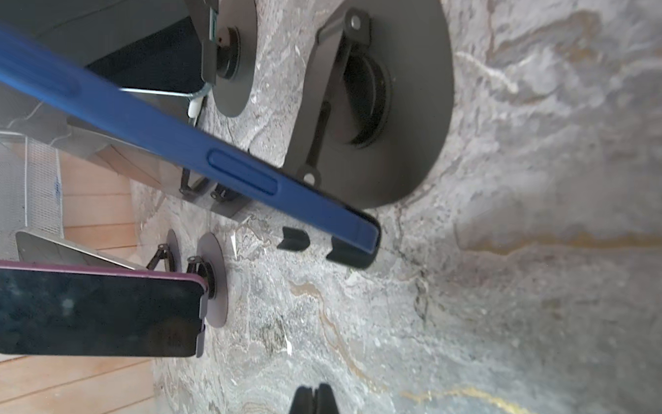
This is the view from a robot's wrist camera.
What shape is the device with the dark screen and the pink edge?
A rectangle with rounded corners
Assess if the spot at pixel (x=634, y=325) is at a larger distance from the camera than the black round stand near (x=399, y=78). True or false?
False
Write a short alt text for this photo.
Several phones and screens rest on stands with rounded bases on a grey marbled surface.
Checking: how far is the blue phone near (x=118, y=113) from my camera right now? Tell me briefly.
I'd estimate 2.2 inches.
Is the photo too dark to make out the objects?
No, it's lit well enough to make out the objects clearly.
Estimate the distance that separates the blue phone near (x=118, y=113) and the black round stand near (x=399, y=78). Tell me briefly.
They're about 3.7 inches apart.
